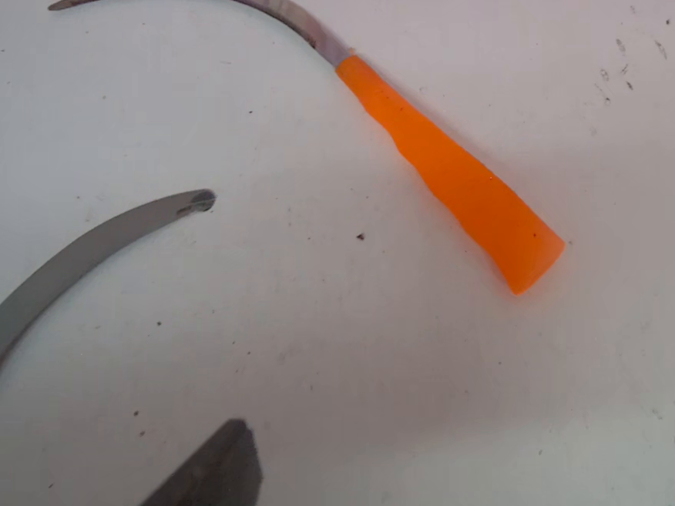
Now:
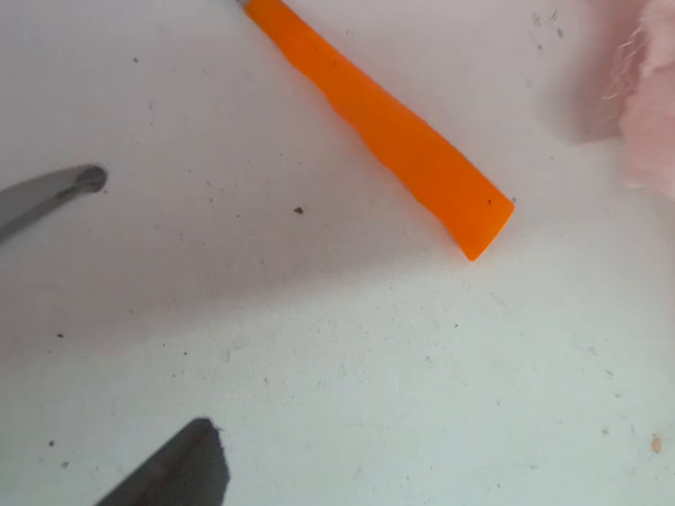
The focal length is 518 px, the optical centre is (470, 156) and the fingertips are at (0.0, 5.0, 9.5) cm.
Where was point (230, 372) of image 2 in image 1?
[282, 374]
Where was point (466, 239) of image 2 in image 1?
[512, 273]
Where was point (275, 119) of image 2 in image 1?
[350, 159]
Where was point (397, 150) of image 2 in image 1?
[449, 183]
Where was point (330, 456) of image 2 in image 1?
[361, 474]
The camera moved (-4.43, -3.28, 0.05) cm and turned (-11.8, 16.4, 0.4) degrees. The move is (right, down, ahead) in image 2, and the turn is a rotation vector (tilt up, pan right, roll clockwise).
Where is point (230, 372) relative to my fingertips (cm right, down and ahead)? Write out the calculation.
Same point in image 1: (282, 374)
Lens distortion: small
With the camera's turn undone = (282, 374) rotated by (11.8, -16.4, -0.4) degrees = (111, 282)
Parallax in x = 111 - 230 = -119 px
Pixels from centre = 111 - 470 = -359 px
Depth = (focal length * move right - pixels from centre * move ahead) / parallax = (518 * (-4.43) - (-359) * 0.05) / (-119) = (-2294.74 - (-17.95)) / (-119) = -2276.79 / (-119) = 19.1 cm
Right of the camera: about -8.9 cm
Down from the camera: about 7.5 cm
From the fingertips = (right, down, depth) - fingertips = (-8.9, 7.5, 19.1) - (0.0, 5.0, 9.5) = (-8.9, 2.5, 9.6) cm
Is that point where the fingertips would close? no
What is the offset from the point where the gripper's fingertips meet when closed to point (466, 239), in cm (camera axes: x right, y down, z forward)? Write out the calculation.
Same point in image 1: (512, 273)
Lens distortion: small
With the camera's turn undone = (512, 273) rotated by (11.8, -16.4, -0.4) degrees = (363, 165)
Parallax in x = 363 - 466 = -103 px
Pixels from centre = 363 - 470 = -107 px
Depth = (focal length * move right - pixels from centre * move ahead) / parallax = (518 * (-4.43) - (-107) * 0.05) / (-103) = (-2294.74 - (-5.35)) / (-103) = -2289.39 / (-103) = 22.2 cm
Right of the camera: about -0.2 cm
Down from the camera: about 3.3 cm
From the fingertips = (right, down, depth) - fingertips = (-0.2, 3.3, 22.2) - (0.0, 5.0, 9.5) = (-0.2, -1.7, 12.7) cm
Is that point where the fingertips would close? no
